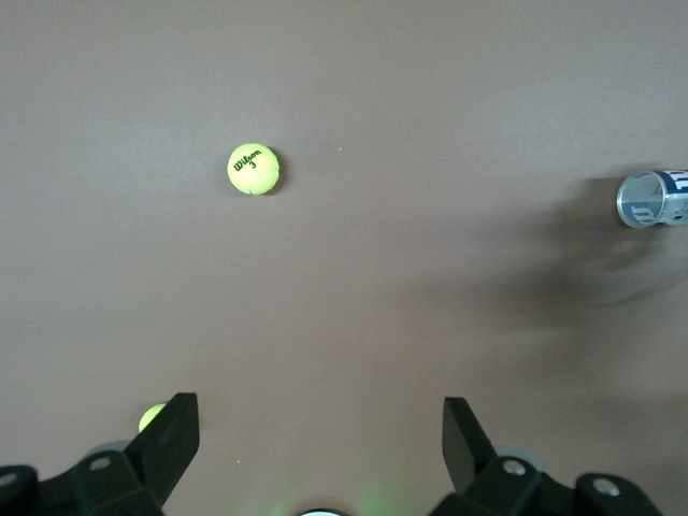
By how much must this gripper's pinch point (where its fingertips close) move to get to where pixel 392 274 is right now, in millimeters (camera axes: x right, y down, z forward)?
(79, -44, 469)

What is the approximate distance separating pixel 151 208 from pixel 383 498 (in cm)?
60.4

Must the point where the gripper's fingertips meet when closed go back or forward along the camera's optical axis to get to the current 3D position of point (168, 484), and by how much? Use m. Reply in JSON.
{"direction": "back", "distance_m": 0.040}

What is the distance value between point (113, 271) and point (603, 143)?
0.75 metres

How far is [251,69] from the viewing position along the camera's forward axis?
0.58m

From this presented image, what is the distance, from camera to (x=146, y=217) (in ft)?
2.02

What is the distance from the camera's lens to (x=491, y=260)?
0.63 meters

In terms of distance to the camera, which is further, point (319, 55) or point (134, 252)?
point (134, 252)

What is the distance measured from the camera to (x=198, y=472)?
0.70 m

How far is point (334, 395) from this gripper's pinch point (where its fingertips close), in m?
0.53

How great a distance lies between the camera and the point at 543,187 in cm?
61.0

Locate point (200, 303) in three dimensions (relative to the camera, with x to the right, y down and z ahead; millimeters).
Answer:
(-227, 63, 641)

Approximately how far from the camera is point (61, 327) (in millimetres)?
648

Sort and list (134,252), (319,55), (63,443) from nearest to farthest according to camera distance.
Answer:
(319,55) < (134,252) < (63,443)

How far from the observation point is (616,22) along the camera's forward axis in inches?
22.40

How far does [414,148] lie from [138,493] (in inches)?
22.55

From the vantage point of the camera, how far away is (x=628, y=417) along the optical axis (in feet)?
2.22

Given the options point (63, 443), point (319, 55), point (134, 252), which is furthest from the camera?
point (63, 443)

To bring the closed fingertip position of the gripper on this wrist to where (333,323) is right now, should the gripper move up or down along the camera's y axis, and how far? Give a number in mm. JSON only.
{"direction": "down", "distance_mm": 31}

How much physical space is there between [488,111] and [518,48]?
9.1cm

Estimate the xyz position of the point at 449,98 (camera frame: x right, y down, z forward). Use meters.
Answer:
(0.145, -0.232, 0.587)

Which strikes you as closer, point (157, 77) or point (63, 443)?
point (157, 77)

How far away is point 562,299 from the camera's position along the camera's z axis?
0.64 m

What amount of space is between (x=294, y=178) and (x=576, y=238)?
432 mm

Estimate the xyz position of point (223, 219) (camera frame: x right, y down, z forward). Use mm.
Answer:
(-185, -64, 618)

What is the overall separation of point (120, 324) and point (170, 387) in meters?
0.13
